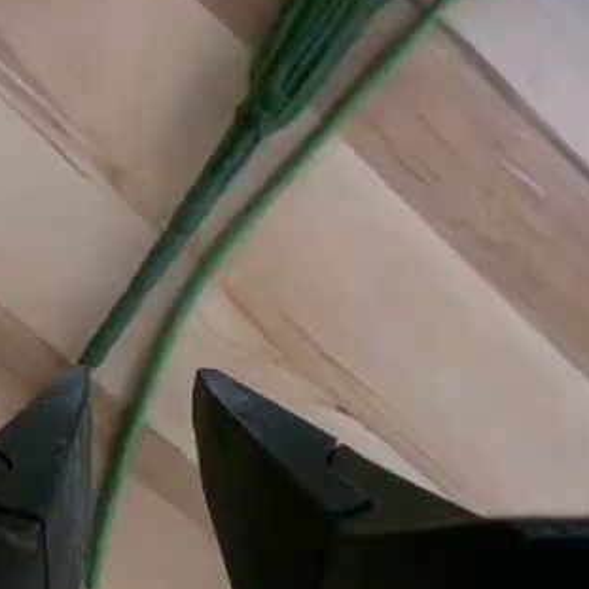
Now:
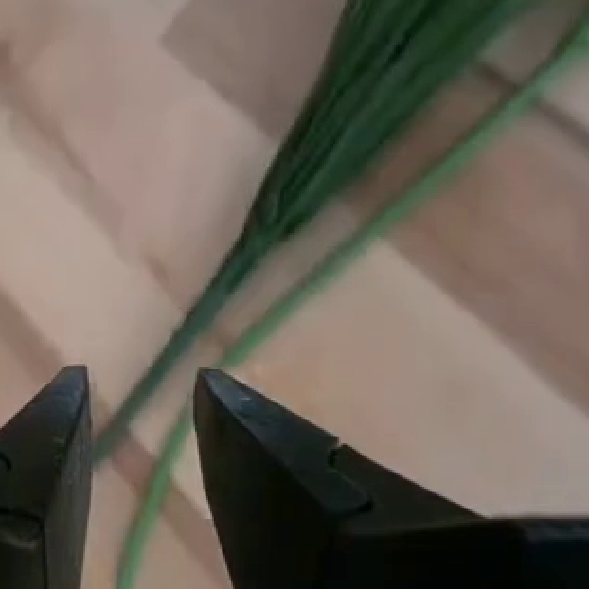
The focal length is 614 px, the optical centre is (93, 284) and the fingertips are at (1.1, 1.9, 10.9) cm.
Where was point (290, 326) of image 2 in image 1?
[257, 229]
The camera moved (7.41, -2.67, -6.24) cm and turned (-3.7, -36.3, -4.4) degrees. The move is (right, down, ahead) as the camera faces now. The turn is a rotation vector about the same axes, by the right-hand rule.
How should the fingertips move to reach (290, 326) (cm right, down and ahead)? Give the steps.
In image 1: (257, 229)
Lens distortion: small
Corrected for the turn = (257, 229) rotated by (3.7, 36.3, 4.4) degrees = (873, 187)
Parallax in x = 873 - 290 = 583 px
Pixels from centre = 873 - 93 = 780 px
Depth = (focal length * move right - pixels from centre * move ahead) / parallax = (614 * 7.41 - 780 * (-6.24)) / 583 = (4549.74 - (-4867.2)) / 583 = 9416.94 / 583 = 16.2 cm
Right of the camera = (x - centre x) * depth / focal length = (290 - 93) * 16.2 / 614 = 5.2 cm
Down from the camera = (y - centre y) * depth / focal length = (326 - 284) * 16.2 / 614 = 1.1 cm
From the fingertips = (right, down, depth) - fingertips = (5.2, 1.1, 16.2) - (1.1, 1.9, 10.9) = (4.1, -0.8, 5.3) cm
Is that point where the fingertips would close? no
